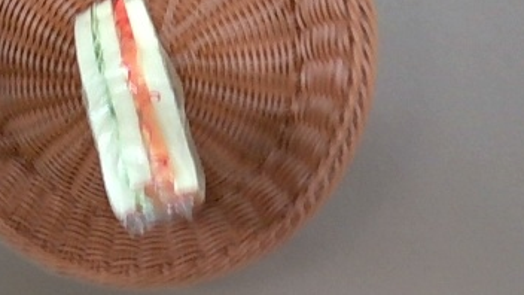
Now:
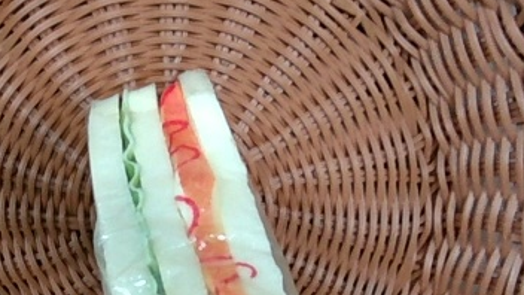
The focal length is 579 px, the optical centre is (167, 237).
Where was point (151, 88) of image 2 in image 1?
[108, 1]
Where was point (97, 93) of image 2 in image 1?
[78, 10]
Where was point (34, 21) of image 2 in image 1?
out of view
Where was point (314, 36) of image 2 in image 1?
out of view
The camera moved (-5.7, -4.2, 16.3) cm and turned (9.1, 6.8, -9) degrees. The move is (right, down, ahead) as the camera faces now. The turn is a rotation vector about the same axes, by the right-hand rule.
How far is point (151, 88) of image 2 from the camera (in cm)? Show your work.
Match in image 1: (108, 1)
Lens distortion: small
Without the rotation = (108, 1) rotated by (-9.1, -6.8, 9) degrees = (72, 88)
Shift in x = 72 - 151 = -79 px
Pixels from centre = 72 - 167 = -95 px
Depth = (focal length × move right - pixels from centre × move ahead) / shift = (579 × (-5.7) - (-95) × 16.3) / (-79) = (-3300.3 - (-1548.5)) / (-79) = -1751.8 / (-79) = 22.2 cm
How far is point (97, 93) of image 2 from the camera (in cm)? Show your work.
Match in image 1: (78, 10)
Lens distortion: small
Without the rotation = (78, 10) rotated by (-9.1, -6.8, 9) degrees = (41, 91)
Shift in x = 41 - 97 = -56 px
Pixels from centre = 41 - 167 = -126 px
Depth = (focal length × move right - pixels from centre × move ahead) / shift = (579 × (-5.7) - (-126) × 16.3) / (-56) = (-3300.3 - (-2053.8)) / (-56) = -1246.5 / (-56) = 22.3 cm
